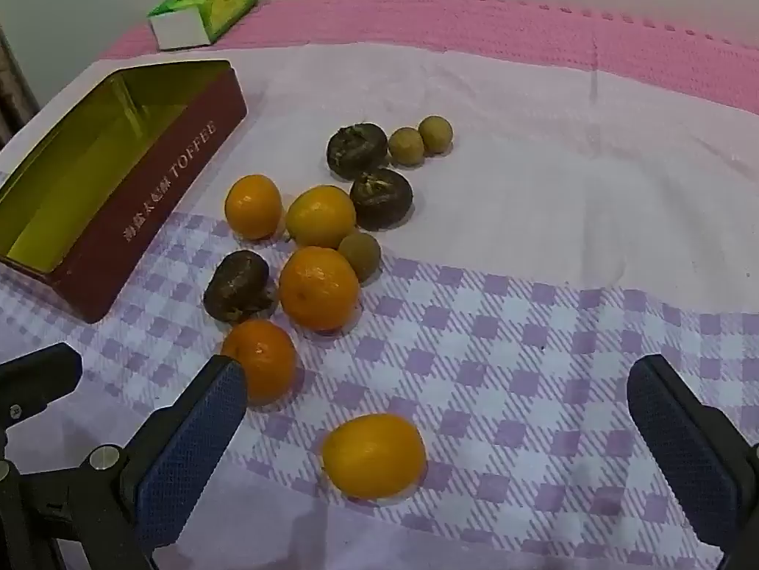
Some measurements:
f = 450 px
Query: For my lab report, what is the width of the orange at [320, 284], in inches?
Result: 1.6
Query: At what distance from the camera does the orange at [320, 284] appear, in inches?
Result: 8.1
